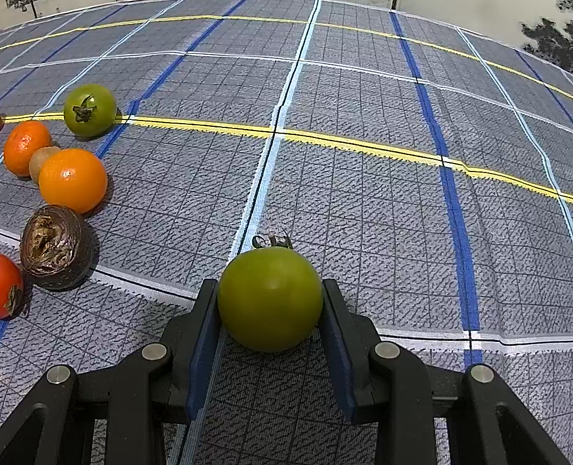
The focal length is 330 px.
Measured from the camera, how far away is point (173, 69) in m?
0.24

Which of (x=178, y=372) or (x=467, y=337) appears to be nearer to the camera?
(x=178, y=372)

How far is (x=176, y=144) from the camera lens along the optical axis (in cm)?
18.1

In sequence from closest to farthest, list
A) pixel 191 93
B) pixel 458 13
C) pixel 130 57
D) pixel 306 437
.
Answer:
pixel 306 437 → pixel 191 93 → pixel 130 57 → pixel 458 13

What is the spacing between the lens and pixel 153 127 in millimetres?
190

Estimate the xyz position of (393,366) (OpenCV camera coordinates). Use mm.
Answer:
(27, 34, 74)

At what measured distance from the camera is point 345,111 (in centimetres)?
20.5

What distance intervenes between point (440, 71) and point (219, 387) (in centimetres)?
30.8

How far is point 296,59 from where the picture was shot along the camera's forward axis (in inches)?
9.80

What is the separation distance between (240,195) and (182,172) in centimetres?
3.7

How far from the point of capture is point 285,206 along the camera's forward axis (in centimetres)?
15.7

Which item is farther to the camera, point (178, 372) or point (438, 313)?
point (438, 313)

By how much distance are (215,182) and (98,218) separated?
6.5 cm

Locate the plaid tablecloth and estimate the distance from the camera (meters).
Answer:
[375, 190], 0.165 meters

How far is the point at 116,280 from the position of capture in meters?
0.13

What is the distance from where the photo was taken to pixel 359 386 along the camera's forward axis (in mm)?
72

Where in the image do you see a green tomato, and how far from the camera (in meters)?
[270, 298], 0.096 meters

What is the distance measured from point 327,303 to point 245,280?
0.03 meters

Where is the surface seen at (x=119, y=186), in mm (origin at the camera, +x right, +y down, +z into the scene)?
(-91, -24, 160)
